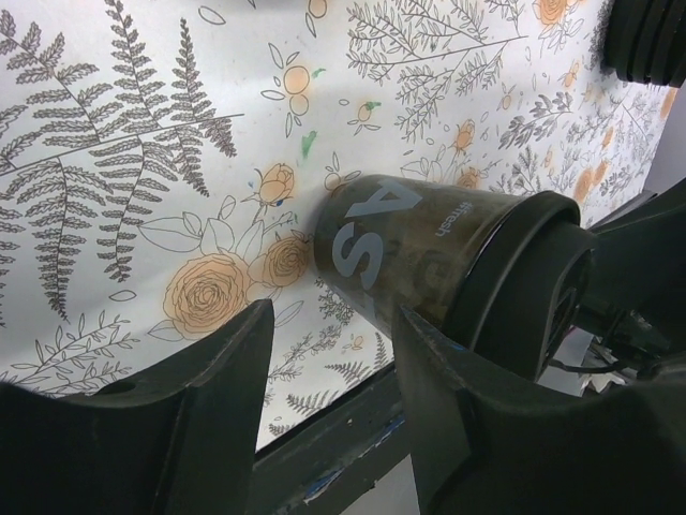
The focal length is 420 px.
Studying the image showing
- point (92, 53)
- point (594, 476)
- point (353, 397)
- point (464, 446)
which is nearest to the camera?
point (594, 476)

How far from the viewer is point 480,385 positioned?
0.076 metres

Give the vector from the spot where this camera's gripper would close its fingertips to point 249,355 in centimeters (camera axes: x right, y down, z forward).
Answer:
(-2.1, 0.7, -4.0)

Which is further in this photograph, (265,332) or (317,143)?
(317,143)

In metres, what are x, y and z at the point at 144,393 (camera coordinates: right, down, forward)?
(-0.032, 0.022, 0.069)

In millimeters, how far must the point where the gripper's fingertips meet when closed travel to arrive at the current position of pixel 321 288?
81

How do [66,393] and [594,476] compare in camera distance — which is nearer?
[594,476]

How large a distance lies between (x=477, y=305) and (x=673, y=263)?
15.1 centimetres

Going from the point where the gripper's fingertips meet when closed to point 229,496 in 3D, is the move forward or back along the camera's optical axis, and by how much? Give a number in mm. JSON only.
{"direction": "back", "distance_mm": 58}

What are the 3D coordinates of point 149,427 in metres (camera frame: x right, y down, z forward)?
(-0.023, 0.021, 0.052)

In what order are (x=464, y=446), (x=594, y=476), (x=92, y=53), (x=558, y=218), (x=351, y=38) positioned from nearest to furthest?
1. (x=594, y=476)
2. (x=464, y=446)
3. (x=92, y=53)
4. (x=558, y=218)
5. (x=351, y=38)

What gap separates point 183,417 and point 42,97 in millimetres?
112

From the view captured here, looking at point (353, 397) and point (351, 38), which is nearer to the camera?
point (351, 38)

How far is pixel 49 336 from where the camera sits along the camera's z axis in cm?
14.8

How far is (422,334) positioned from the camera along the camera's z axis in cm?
10.9

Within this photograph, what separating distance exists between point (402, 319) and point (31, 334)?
0.415 ft

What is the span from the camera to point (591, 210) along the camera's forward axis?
47.6 cm

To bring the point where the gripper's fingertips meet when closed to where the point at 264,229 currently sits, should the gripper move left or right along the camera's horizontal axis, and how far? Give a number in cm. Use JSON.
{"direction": "left", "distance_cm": 3.1}

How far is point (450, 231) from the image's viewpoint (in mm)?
148

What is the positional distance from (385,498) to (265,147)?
0.354m

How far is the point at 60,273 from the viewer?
14.3 centimetres

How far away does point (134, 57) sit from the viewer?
0.134m

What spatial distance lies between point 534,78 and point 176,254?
0.892 ft

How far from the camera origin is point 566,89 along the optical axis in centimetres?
33.2

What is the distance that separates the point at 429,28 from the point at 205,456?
21.8 cm

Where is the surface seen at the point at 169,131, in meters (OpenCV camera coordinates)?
(-0.059, -0.046, 0.149)

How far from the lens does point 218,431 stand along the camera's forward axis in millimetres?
82
